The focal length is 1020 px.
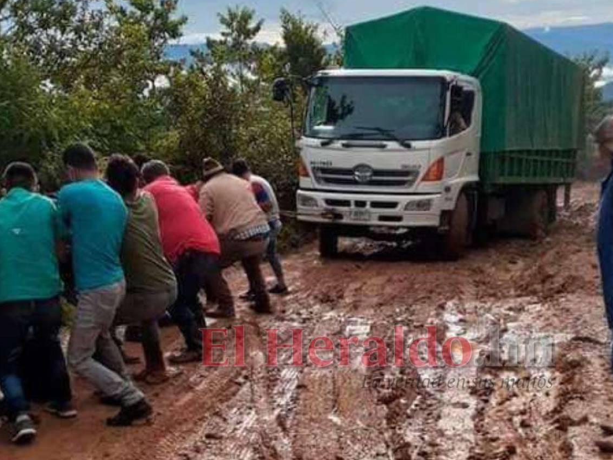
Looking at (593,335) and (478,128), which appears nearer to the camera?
(593,335)

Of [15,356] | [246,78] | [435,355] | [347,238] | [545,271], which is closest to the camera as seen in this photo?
[15,356]

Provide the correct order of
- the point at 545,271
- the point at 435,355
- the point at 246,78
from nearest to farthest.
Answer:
1. the point at 435,355
2. the point at 545,271
3. the point at 246,78

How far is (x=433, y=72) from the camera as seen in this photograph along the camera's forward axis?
13653 mm

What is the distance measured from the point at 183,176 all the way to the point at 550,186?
677cm

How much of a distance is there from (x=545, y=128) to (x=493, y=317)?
28.6 ft

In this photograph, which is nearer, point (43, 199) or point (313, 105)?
point (43, 199)

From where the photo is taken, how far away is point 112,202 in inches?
246

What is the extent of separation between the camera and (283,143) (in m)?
18.3

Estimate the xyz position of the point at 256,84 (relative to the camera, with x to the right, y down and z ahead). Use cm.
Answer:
(-103, -299, 2083)

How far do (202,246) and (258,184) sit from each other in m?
2.78

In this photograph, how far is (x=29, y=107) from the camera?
39.0ft

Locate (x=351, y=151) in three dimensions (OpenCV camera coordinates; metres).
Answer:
(0.60, -1.04, 13.46)

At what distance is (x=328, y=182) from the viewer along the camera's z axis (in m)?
13.7

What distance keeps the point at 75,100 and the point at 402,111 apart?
14.4 ft

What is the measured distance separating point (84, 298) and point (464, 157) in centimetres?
878

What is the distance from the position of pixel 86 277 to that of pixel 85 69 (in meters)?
14.3

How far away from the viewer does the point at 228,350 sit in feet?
27.7

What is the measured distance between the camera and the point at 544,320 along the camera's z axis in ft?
31.8

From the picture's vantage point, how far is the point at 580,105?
864 inches

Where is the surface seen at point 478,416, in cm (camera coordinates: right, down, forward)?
(109, 118, 643)

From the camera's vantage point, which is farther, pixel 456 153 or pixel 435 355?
pixel 456 153

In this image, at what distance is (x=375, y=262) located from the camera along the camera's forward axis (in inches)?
552
